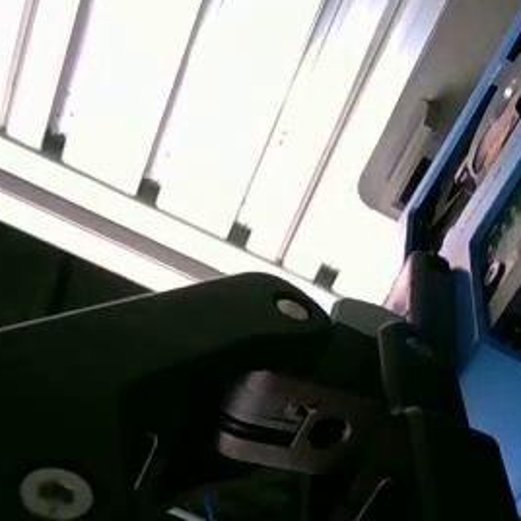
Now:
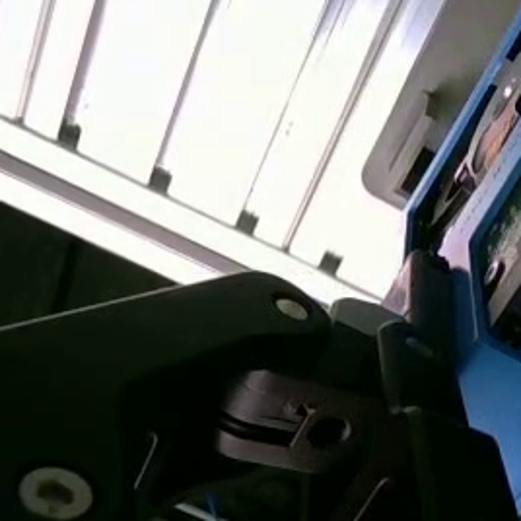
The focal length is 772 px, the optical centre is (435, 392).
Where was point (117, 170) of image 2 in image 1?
[104, 180]
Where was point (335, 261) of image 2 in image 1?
[331, 275]
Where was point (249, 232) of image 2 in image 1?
[242, 245]
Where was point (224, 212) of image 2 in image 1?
[215, 225]
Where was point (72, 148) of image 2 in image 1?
[57, 158]
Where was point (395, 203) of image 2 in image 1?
[392, 215]
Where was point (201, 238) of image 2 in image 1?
[192, 251]
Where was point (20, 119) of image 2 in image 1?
[2, 128]
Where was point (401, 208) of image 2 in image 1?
[399, 216]
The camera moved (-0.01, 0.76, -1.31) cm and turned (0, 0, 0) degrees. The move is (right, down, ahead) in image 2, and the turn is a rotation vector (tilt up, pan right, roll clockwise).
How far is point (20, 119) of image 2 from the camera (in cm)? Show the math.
Same point in image 1: (2, 128)
Lens distortion: too large to triangulate
Estimated depth ≈ 31.8 cm
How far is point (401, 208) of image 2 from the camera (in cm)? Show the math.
Same point in image 1: (399, 216)
Lens distortion: small
Without the rotation = (399, 216) rotated by (0, 0, 0) degrees = (399, 216)
Parallax in y = 216 - 208 = 8 px, too small to triangulate
Estimated depth ≈ 32.6 cm
